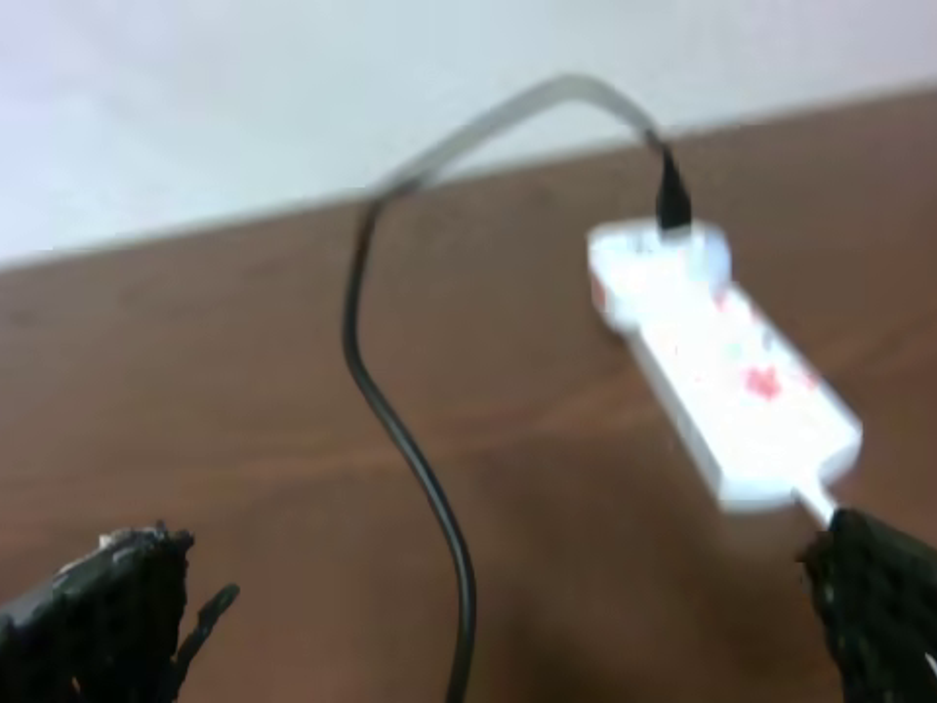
Give the along-axis distance from the fingertip plane to the white adapter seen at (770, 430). Measure in mm. 153
How should I move, left or right, to get my gripper in line with the white adapter? right
